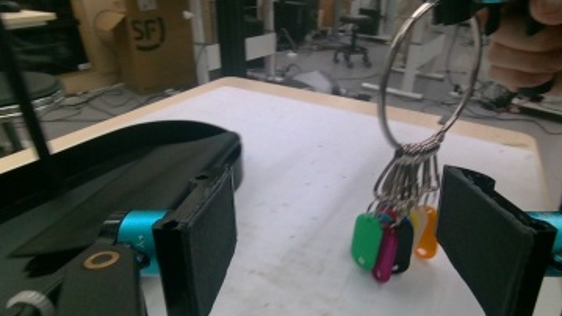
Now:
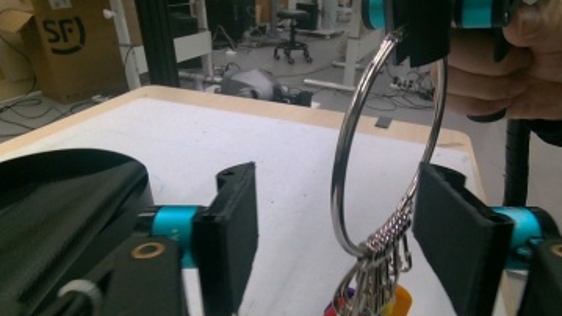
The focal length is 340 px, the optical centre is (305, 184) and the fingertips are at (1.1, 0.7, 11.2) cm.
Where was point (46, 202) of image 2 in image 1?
[157, 163]
